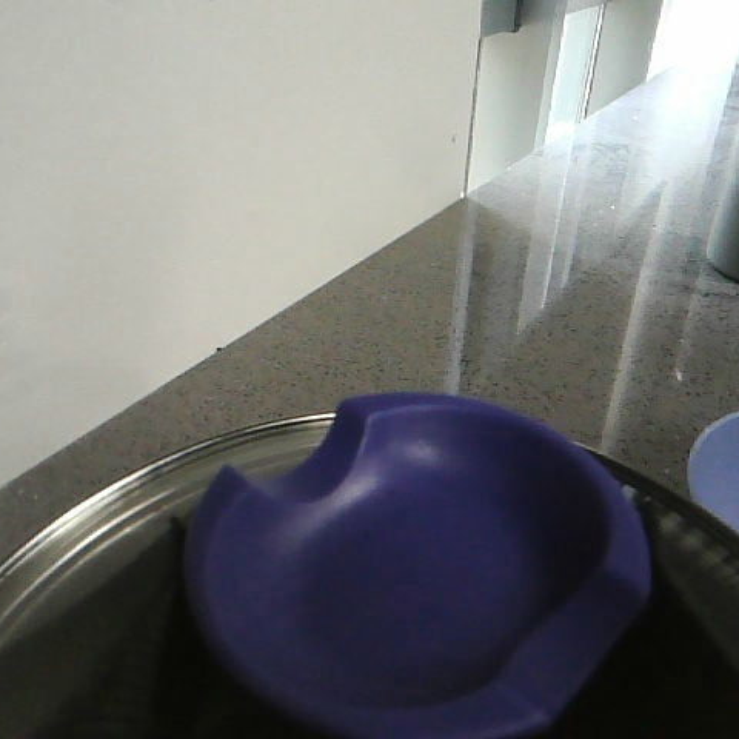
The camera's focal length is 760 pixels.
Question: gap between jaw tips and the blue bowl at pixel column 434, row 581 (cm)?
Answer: 1.5 centimetres.

